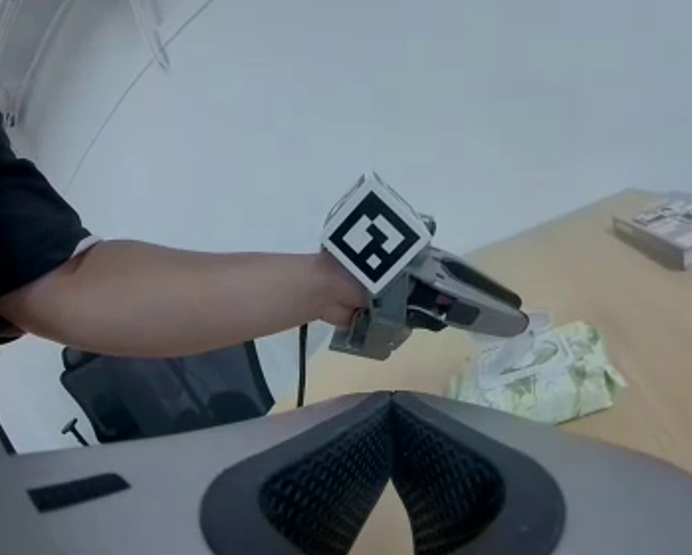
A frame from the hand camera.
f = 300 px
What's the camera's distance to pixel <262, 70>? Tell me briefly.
Roughly 98.7 cm from the viewpoint.
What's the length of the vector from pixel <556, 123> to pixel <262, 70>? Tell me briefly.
Somewhere around 105.7 cm.
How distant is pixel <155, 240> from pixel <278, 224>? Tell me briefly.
81.8 cm
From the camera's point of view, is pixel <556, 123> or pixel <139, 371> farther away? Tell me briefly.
Pixel <139, 371> is further away.
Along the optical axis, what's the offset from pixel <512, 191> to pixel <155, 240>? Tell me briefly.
About 67.6 cm further away.
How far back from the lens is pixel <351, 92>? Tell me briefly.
It's roughly 89.9 cm from the lens.
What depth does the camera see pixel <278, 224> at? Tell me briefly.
Close to 116.1 cm.
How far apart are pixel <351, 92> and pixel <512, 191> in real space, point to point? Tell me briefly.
Around 62.7 cm.
